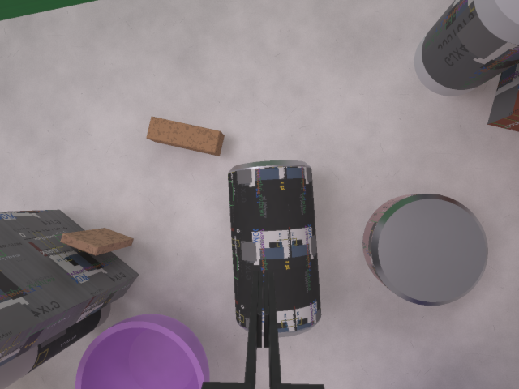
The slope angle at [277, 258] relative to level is 7 degrees.
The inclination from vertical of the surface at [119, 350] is 37 degrees.
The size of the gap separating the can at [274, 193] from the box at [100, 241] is 10 cm.
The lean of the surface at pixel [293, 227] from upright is 61 degrees.
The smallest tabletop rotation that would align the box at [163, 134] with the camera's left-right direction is 13 degrees.
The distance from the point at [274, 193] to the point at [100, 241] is 15 cm.
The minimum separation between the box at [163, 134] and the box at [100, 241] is 9 cm.
